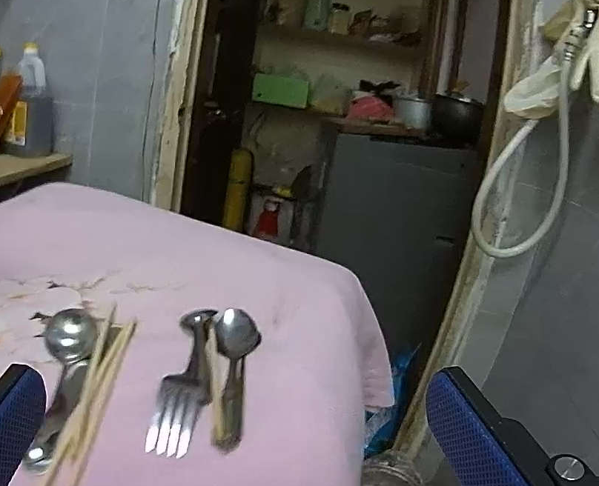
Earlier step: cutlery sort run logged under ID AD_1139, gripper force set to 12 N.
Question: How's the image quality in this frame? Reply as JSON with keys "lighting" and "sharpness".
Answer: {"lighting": "dim, darker through the doorway", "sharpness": "soft, slightly blurry"}

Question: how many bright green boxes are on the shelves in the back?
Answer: just one

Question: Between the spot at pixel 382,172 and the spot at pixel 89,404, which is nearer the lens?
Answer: spot at pixel 89,404

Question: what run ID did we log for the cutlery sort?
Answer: The cutlery sort run was logged as AD_1139.

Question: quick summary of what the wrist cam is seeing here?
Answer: Metal cutlery and wooden chopsticks lie on a pink cloth in front of a doorway, with shelves and a grey cabinet or fridge behind it and a pale hose hanging on the right.

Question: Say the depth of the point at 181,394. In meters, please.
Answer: 0.270

